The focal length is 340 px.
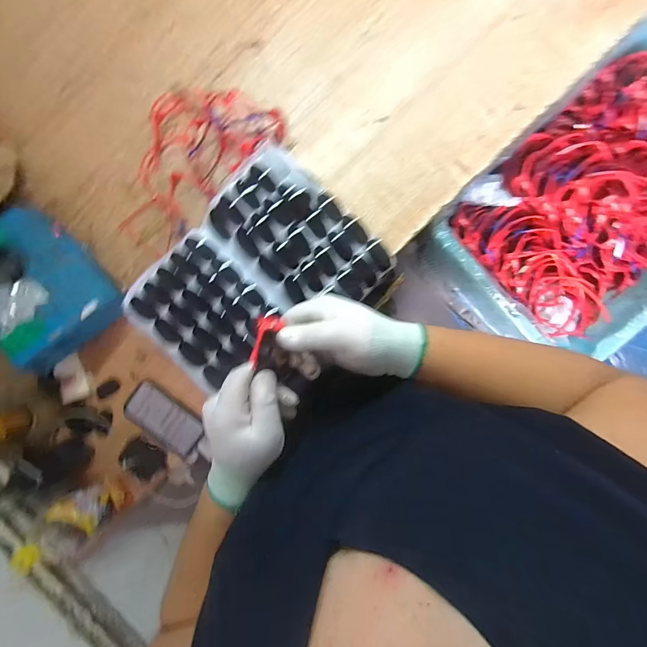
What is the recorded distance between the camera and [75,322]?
570 mm

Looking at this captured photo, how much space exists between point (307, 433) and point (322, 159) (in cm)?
53.3

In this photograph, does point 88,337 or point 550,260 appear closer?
point 88,337

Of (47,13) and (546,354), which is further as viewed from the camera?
(47,13)

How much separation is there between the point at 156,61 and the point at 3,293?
0.521m

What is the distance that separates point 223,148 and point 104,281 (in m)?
0.336

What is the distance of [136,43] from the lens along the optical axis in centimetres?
66.2

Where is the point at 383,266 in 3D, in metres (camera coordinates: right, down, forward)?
(0.102, -0.096, 0.575)

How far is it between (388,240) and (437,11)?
44.4cm

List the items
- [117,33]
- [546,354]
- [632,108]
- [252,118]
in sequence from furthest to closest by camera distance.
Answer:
[632,108] > [117,33] > [252,118] > [546,354]

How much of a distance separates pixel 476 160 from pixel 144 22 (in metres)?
0.695

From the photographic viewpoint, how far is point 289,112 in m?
0.660

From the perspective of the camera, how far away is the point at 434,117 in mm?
669

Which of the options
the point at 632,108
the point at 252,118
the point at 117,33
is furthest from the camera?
the point at 632,108

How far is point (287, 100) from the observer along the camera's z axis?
660 mm

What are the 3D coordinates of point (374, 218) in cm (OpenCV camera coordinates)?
(10.0, -20.6, 66.8)

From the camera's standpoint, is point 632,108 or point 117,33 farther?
point 632,108

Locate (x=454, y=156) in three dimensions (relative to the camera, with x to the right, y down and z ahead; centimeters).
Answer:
(25.5, -32.5, 66.3)

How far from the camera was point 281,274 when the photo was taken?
57.3 cm

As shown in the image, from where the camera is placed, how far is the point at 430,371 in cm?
35.9

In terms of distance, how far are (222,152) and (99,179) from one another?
10.36 inches

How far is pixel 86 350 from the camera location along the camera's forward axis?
0.658 m

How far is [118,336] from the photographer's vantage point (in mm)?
670
